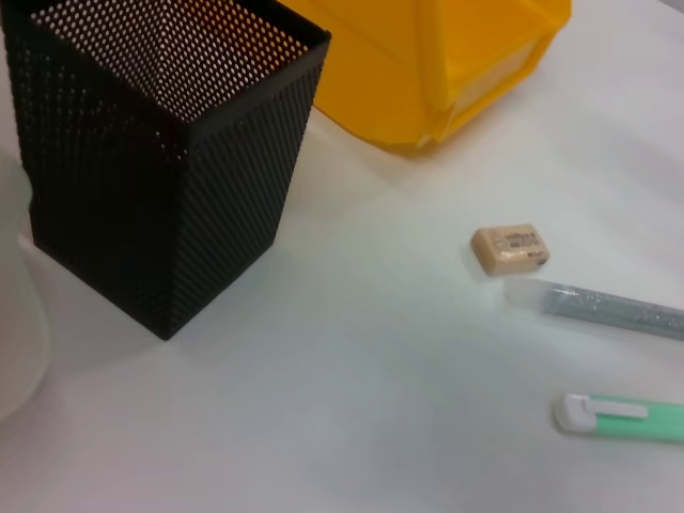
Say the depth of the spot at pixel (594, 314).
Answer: ~30.9 centimeters.
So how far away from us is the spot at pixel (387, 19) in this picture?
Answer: ~29.9 centimeters.
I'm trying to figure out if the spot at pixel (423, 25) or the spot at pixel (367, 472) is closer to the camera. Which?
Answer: The spot at pixel (367, 472).
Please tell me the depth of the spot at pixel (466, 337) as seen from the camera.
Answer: ~29.3 centimeters.
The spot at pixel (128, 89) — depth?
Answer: ~17.8 centimeters.
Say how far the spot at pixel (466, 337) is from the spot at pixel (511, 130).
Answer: ~16.6 centimeters.
